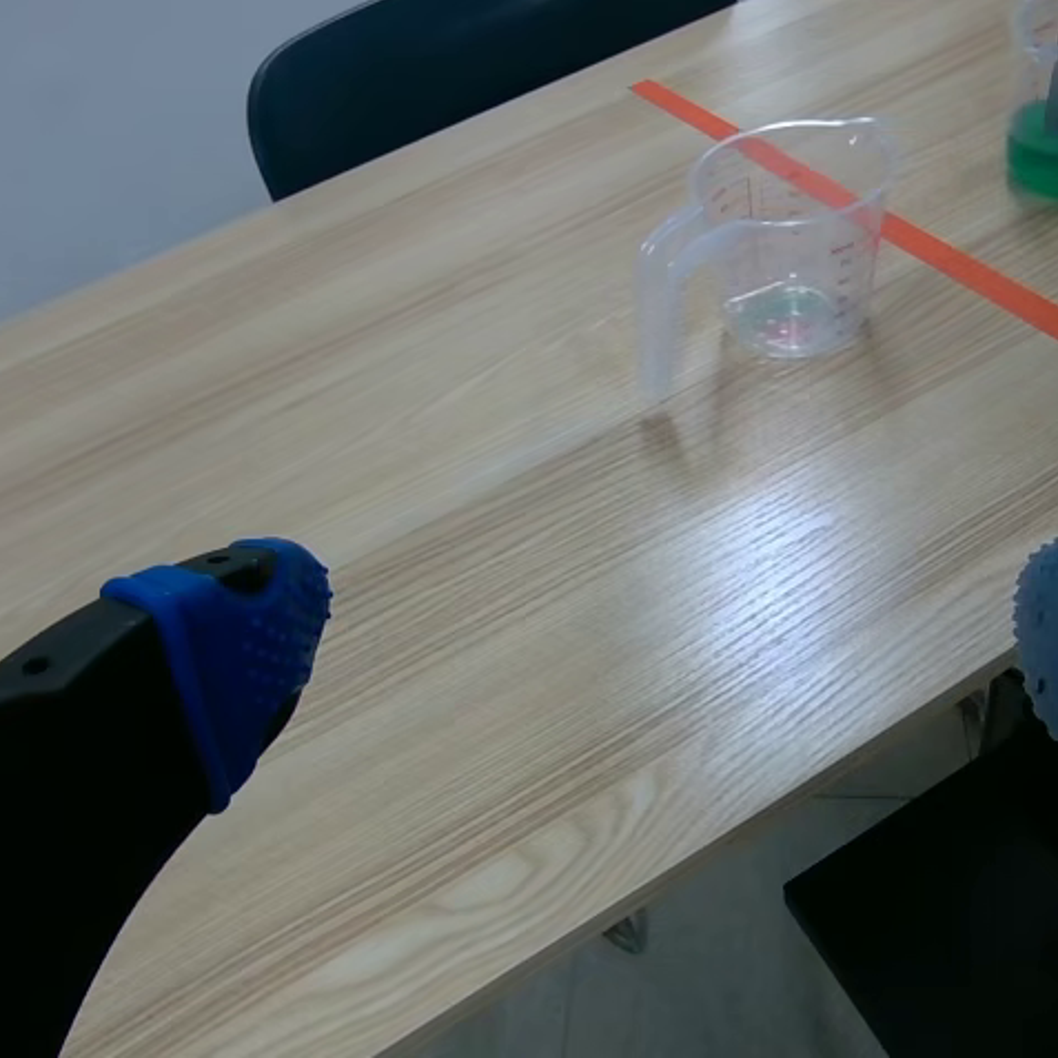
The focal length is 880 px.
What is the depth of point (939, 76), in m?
0.597
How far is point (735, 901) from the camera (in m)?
0.972
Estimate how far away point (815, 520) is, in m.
0.373
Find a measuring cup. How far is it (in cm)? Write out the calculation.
Location: (790, 258)
Endpoints: (636, 285), (882, 215)
Size in the image = sqrt((882 - 636)^2 + (285 - 215)^2) = 256 px
True size ≈ 11.2 cm
Distance from the camera = focal length * true size / size in the image = 880 * 11.2 / 256 = 38.5 cm
